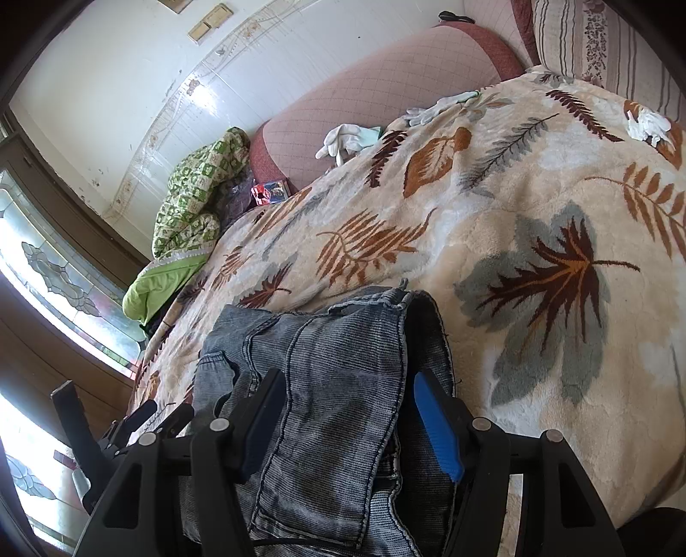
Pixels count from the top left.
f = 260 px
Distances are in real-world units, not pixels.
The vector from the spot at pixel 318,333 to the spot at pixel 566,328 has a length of 0.149 m.
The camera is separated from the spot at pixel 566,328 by 0.115 m.
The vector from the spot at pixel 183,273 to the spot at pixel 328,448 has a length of 0.698 m.
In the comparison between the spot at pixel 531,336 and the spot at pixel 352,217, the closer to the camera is the spot at pixel 531,336.
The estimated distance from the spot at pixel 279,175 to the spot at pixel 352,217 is 0.387 m.
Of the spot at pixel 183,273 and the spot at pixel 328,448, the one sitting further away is the spot at pixel 183,273.
